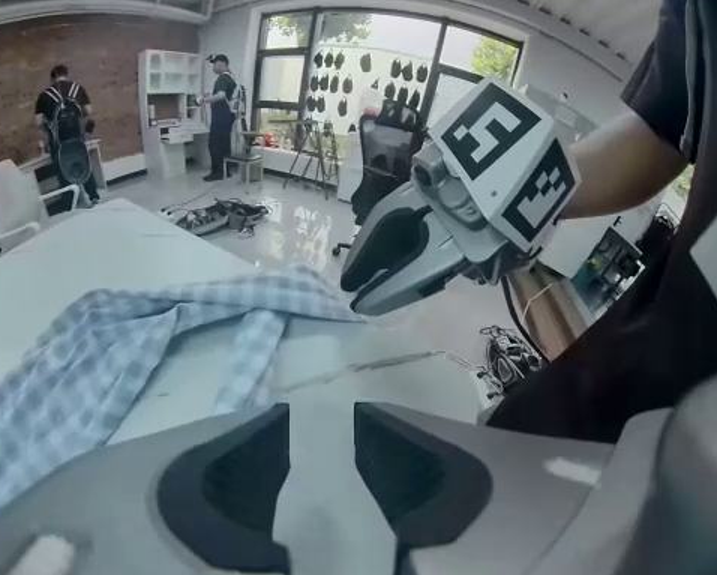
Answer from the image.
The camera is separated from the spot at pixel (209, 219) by 1.6 m.
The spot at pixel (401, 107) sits 1.2 m from the camera.
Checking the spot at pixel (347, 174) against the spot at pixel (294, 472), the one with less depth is the spot at pixel (294, 472).
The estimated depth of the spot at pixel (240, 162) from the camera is 2.2 m.
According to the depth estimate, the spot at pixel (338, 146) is 2.8 m from the camera.
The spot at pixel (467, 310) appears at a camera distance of 1.6 m.
